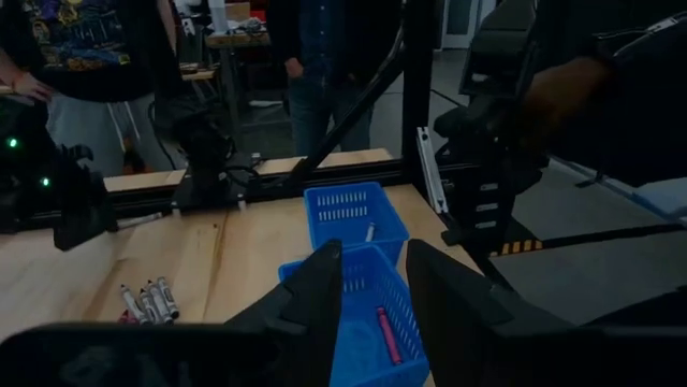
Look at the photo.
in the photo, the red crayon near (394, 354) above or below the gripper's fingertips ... below
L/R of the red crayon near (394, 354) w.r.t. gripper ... right
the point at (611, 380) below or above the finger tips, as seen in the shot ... below
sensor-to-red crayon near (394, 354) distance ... 12.8 inches
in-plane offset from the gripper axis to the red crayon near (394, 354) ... right by 1.4 inches / down by 7.7 inches
